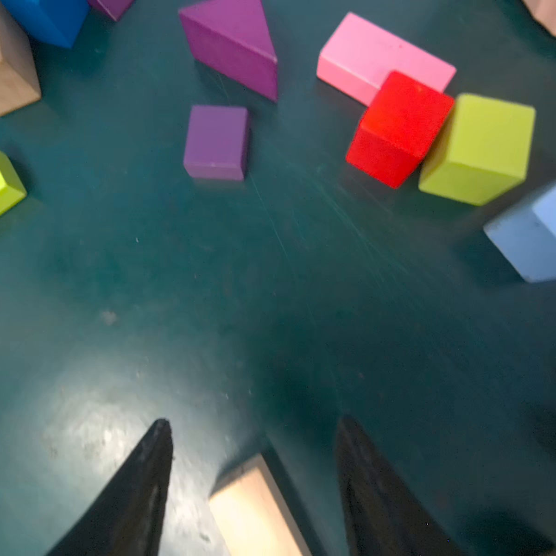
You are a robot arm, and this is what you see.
Can I get the width of the red block at (x=406, y=114), in cm?
Answer: approx. 3.0 centimeters
Camera-to-small purple cube at (x=217, y=124) range, in cm?
Answer: approx. 15.8 centimeters
is the small purple cube at (x=217, y=124) thinner than 1.3 centimeters across
Yes or no?
Answer: no
Say how far the pink block at (x=363, y=53) is from the red block at (x=406, y=114). Measure in cm.
Answer: approx. 4.8 centimeters
